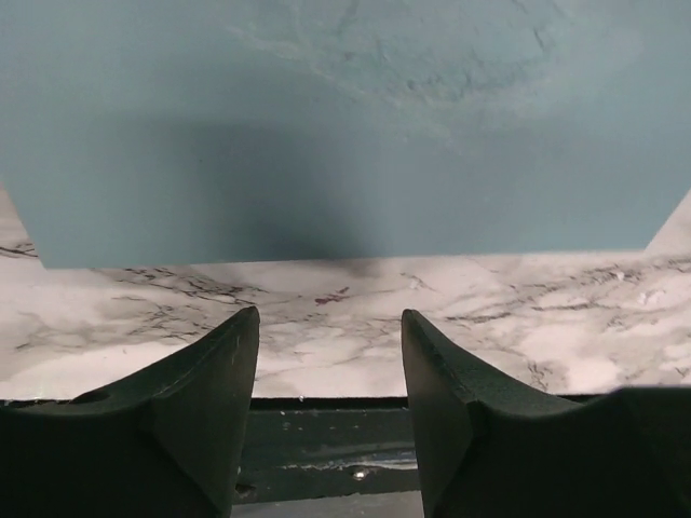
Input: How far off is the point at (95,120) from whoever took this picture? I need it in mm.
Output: Somewhere near 107 mm.
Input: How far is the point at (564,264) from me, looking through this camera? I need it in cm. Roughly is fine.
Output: 17 cm, roughly.
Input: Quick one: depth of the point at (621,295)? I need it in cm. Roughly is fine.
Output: I'd say 19 cm.
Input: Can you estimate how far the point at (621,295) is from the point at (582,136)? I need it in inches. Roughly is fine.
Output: About 4 in, straight-line.
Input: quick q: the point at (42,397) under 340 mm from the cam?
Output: yes
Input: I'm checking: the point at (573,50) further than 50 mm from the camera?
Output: yes
